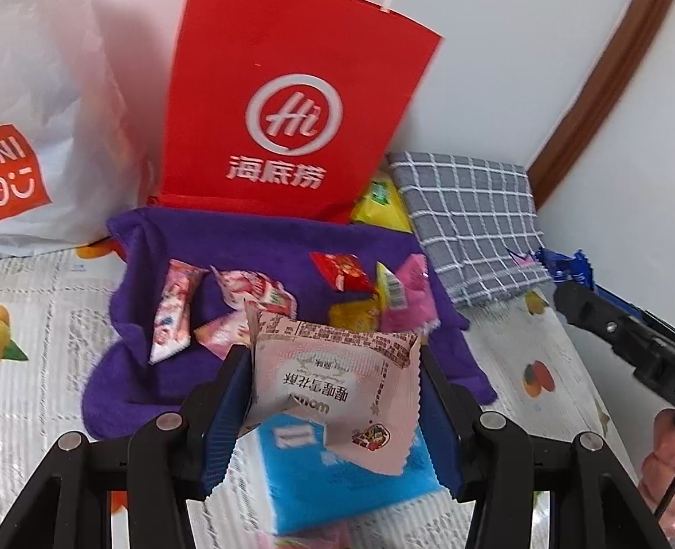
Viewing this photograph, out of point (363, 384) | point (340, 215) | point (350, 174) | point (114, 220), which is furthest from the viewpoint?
point (340, 215)

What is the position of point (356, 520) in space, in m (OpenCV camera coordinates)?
(0.017, 0.198, 0.234)

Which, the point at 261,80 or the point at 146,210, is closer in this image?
the point at 261,80

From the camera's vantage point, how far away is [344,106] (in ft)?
0.970

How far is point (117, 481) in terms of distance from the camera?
0.189 ft

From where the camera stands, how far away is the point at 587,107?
50.6 cm

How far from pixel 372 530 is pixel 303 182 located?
335 millimetres

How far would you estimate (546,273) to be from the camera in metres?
0.565

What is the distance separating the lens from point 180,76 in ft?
0.741

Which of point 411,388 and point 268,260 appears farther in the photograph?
point 268,260

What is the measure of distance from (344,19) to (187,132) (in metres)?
0.165

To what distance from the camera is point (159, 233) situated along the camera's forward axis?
0.315m

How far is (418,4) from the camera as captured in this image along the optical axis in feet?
1.080

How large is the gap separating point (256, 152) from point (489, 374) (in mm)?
363

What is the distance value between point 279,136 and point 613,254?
0.647 m

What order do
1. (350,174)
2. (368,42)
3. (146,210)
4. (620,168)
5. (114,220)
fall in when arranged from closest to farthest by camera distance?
(368,42) → (114,220) → (146,210) → (350,174) → (620,168)

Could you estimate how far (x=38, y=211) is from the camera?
0.217 m

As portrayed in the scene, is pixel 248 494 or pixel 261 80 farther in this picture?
pixel 261 80

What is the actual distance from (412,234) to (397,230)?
2.2 centimetres

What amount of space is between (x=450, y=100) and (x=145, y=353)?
0.506 meters

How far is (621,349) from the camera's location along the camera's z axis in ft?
0.416

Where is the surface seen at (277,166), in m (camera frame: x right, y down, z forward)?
(-0.059, -0.105, 0.331)

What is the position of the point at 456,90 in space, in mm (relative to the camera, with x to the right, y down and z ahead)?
(179, -271, 452)
